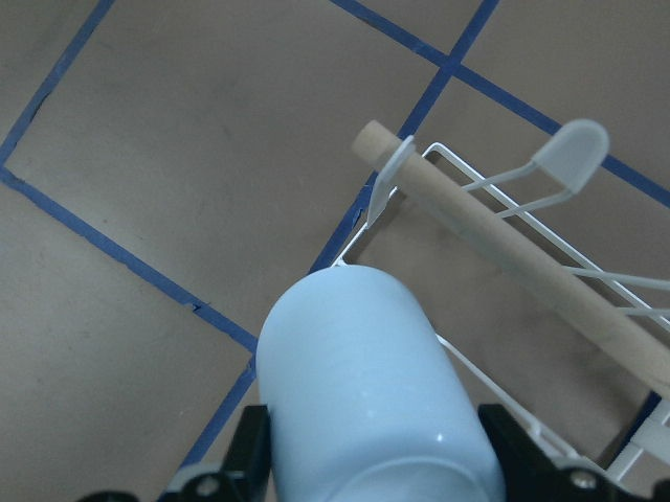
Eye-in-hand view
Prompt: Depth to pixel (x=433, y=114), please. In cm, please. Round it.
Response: 34cm.

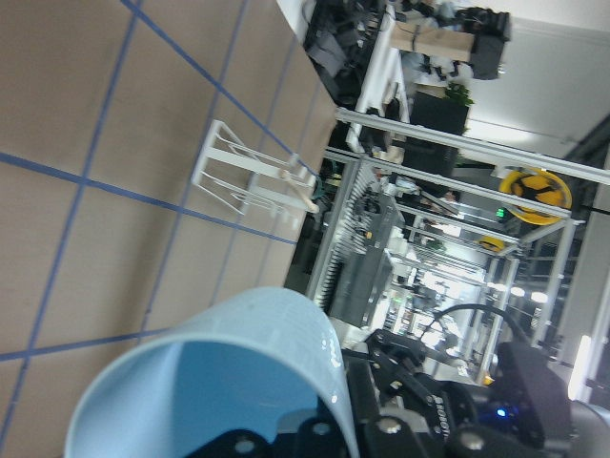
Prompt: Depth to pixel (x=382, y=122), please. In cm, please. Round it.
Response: 144cm.

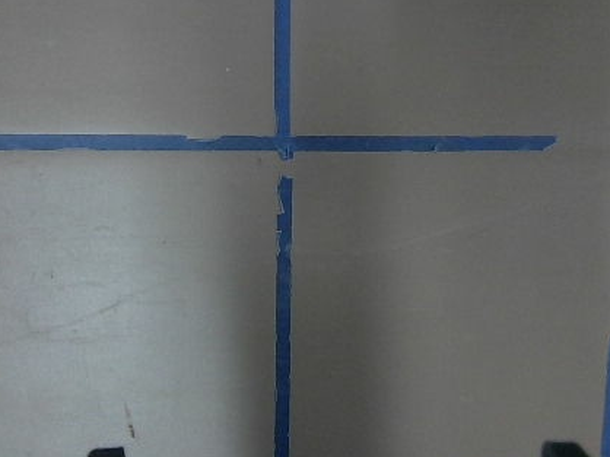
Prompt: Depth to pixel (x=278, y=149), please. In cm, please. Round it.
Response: 44cm.

